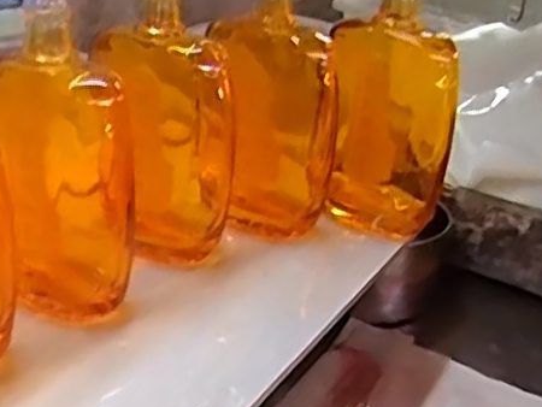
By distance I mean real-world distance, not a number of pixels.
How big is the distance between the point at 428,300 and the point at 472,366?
7.0cm

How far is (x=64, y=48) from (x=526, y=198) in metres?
0.54

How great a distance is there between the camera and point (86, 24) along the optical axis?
0.93 m

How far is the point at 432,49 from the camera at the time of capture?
55.2 cm

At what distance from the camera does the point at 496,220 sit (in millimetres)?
750

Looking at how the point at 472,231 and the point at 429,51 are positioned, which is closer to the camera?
the point at 429,51

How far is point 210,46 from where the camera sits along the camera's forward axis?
0.52 m

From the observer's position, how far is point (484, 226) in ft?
2.50

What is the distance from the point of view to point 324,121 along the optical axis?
0.60 meters

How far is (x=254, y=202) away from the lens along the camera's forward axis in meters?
0.60

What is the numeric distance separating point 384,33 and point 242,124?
0.12 metres

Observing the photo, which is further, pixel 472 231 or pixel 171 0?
pixel 472 231

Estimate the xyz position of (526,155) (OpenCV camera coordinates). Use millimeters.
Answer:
(265, -50, 830)

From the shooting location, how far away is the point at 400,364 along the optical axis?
670 millimetres

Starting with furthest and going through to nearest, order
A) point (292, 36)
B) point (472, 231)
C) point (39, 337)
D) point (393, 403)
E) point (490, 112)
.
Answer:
point (490, 112), point (472, 231), point (393, 403), point (292, 36), point (39, 337)

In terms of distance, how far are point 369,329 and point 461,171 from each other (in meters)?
0.25

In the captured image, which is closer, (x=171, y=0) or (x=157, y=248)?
(x=171, y=0)

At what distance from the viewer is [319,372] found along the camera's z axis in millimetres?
659

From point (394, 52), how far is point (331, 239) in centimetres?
14.8

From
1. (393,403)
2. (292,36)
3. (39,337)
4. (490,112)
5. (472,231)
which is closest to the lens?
(39,337)

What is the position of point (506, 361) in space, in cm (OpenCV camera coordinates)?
(20.0, 13.5, 68.2)

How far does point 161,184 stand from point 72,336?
12.6 centimetres

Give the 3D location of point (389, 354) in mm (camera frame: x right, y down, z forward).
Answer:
(101, 129, 676)
